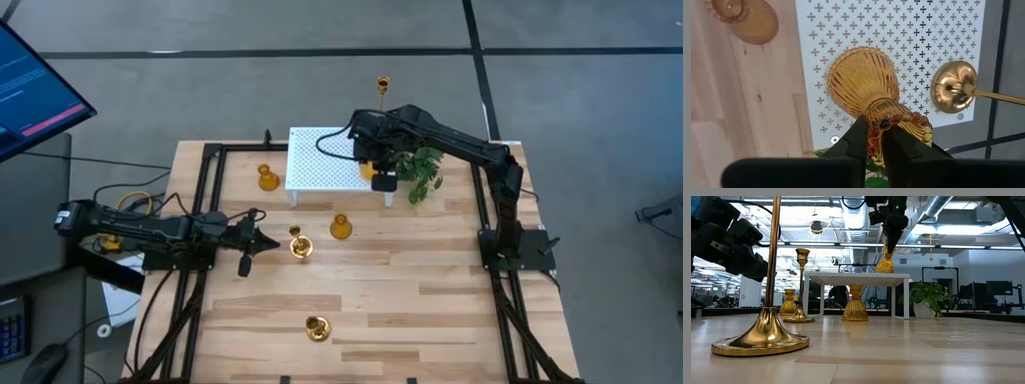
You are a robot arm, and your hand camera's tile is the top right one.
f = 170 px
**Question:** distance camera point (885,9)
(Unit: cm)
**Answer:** 16.6 cm.

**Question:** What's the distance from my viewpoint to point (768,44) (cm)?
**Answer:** 26.7 cm.

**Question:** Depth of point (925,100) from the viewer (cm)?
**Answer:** 18.8 cm.

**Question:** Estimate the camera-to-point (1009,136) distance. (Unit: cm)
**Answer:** 166.8 cm.

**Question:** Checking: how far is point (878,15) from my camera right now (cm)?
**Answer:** 16.6 cm.

